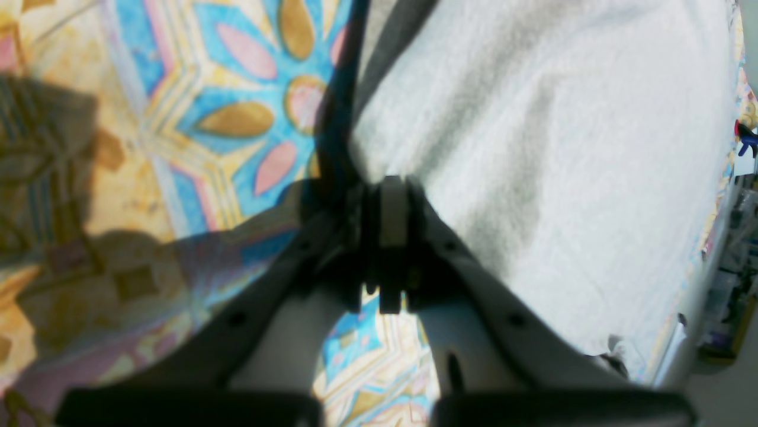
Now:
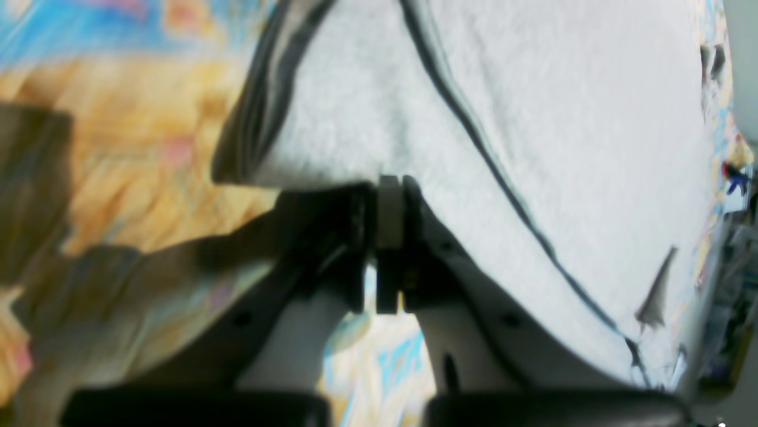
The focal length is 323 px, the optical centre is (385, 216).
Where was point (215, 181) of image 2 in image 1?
moved
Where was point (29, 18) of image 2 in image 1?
out of view
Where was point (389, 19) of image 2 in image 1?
out of view
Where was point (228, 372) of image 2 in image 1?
on the gripper
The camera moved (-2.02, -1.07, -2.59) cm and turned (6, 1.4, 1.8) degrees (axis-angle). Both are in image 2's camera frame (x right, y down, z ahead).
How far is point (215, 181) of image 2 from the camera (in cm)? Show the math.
Match in image 1: it moved, so can't triangulate
Estimated depth ~ 9.4 cm
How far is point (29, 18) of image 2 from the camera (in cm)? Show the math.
Match in image 1: out of view, so can't triangulate
Estimated depth ~ 6.7 cm
